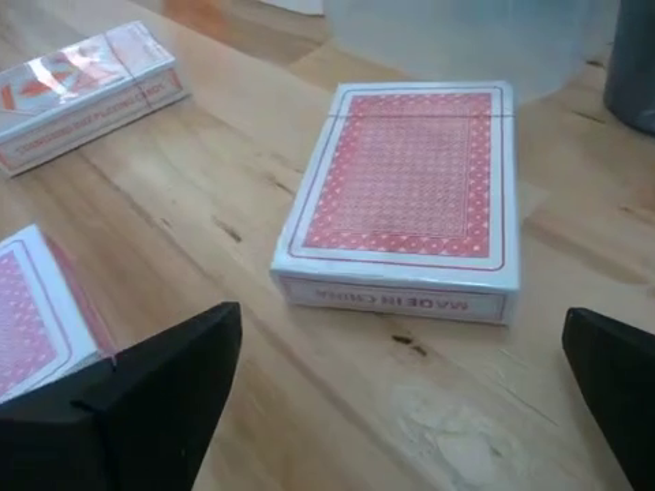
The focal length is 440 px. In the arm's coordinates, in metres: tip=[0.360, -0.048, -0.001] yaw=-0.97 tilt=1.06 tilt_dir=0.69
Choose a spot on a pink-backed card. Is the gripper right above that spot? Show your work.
Pink-backed card: pixel (12, 336)
Going straight down, the gripper lands at: (410, 352)
Offset right in the picture: about -0.108 m
Offset up in the picture: about 0.002 m
Picture right, in the arm's axes = (cos(yaw), sin(yaw)) = (cos(-0.97), sin(-0.97)) = (0.565, -0.825)
Picture up, in the arm's axes = (-sin(yaw), cos(yaw)) = (0.825, 0.565)
Move = offset right * picture right + offset up * picture up = -0.108 * (0.565, -0.825) + 0.002 * (0.825, 0.565) = (-0.059, 0.090) m
Target = tip + move = (0.360, -0.048) + (-0.059, 0.090) = (0.301, 0.042) m
Length of the move = sqrt((-0.059)^2 + 0.090^2) = 0.108 m
Lined up (within 0.02 m)? 0.108 >= 0.02, so no
